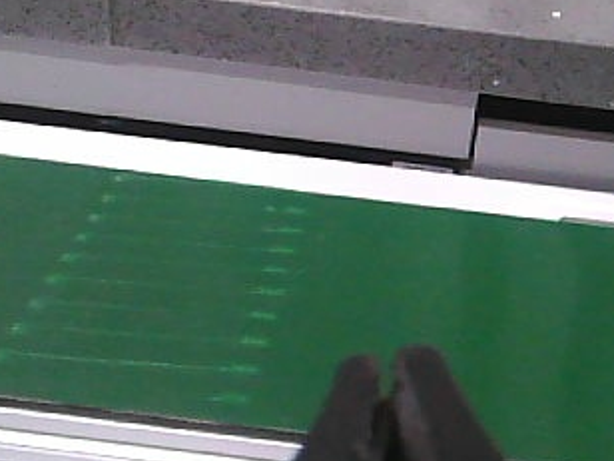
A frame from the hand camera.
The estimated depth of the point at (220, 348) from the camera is 32.0 cm.
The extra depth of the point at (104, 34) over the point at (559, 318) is 23.1 cm.
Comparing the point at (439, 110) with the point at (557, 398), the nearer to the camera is the point at (557, 398).
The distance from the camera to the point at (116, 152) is 58.8 cm.
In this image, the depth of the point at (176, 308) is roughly 33.8 cm.
